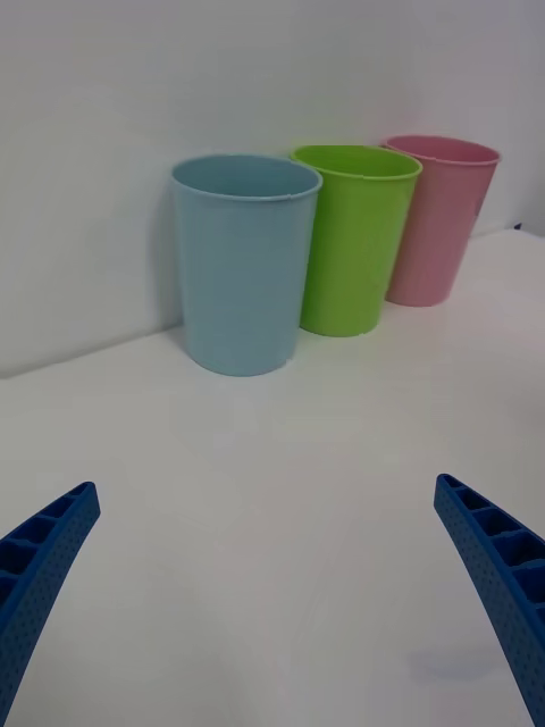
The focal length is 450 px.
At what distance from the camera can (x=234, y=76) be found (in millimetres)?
497

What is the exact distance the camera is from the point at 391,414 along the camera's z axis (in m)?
0.512

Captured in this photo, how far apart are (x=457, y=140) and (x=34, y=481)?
0.747 meters

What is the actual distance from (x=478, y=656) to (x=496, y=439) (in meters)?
0.237

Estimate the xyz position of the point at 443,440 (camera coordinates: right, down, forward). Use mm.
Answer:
(186, 80, 480)

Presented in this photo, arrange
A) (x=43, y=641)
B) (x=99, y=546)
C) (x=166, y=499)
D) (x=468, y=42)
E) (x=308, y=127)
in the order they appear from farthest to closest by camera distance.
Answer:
(x=468, y=42) > (x=308, y=127) > (x=166, y=499) > (x=99, y=546) > (x=43, y=641)

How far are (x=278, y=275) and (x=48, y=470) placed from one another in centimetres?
30.5

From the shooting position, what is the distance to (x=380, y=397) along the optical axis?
0.537 m

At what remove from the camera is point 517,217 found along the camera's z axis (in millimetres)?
1016

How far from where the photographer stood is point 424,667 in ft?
0.989

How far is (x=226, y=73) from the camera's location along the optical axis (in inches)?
19.31

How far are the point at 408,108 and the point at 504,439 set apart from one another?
505mm

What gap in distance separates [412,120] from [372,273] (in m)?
0.288

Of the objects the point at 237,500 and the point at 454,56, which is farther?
the point at 454,56

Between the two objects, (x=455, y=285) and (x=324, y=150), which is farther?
(x=455, y=285)

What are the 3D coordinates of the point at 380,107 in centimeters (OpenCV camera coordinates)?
(15.8, -37.2, 63.7)

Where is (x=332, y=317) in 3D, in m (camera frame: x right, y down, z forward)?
(0.085, -0.067, 0.619)

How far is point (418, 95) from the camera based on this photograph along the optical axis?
66.5cm

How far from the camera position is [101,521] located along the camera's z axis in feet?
1.261

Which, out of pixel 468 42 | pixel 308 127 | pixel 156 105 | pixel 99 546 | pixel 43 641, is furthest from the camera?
pixel 468 42

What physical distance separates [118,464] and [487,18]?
0.802m

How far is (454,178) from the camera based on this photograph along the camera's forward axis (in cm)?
59.2

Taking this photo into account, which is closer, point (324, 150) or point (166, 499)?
point (166, 499)
